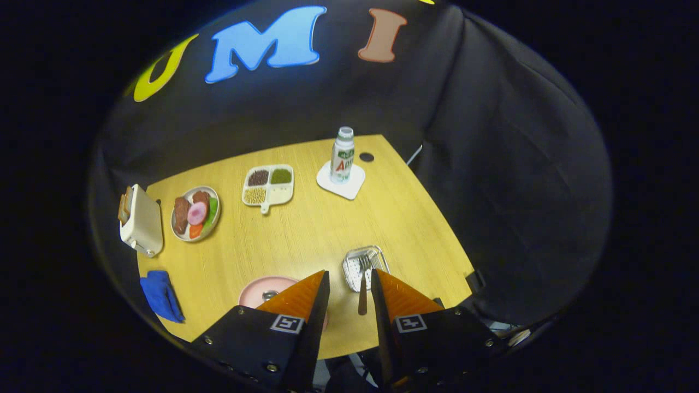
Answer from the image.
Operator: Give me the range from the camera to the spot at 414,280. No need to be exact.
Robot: Its depth is about 390 mm.
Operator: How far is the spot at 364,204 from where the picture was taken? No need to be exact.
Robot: 516 mm, roughly.
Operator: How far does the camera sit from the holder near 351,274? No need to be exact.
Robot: I'd estimate 378 mm.
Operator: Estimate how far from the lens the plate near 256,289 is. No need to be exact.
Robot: Somewhere near 308 mm.
